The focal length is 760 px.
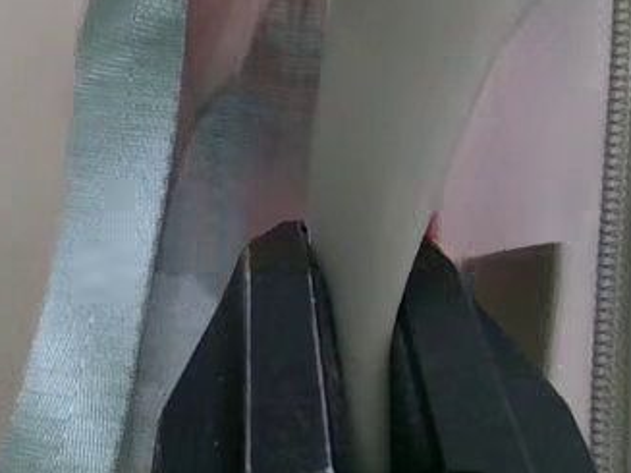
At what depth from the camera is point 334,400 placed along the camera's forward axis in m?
0.062

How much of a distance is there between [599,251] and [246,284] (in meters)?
0.055

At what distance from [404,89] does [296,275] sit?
0.020 m

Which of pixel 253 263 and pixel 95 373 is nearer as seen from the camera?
pixel 253 263

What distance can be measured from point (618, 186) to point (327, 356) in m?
0.057

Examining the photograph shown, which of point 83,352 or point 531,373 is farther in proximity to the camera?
point 83,352

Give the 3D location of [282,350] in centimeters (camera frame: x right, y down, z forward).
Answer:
(-0.3, 0.9, 6.4)

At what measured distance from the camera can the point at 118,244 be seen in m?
0.108

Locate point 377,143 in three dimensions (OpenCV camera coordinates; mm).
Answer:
(6, -9, 71)

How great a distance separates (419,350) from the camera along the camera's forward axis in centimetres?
6.7

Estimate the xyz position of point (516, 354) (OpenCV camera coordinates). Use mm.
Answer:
(16, 10, 65)

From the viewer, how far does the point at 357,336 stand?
0.233 feet

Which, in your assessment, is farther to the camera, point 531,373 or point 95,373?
point 95,373

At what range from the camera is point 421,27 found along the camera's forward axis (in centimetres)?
7.1

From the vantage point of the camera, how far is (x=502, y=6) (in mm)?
73

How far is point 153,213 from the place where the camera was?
0.110 m

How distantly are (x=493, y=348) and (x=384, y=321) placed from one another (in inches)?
0.42

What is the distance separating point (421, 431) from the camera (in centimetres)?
6.4

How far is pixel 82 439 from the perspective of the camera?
98 mm

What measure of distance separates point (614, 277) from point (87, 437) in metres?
0.071
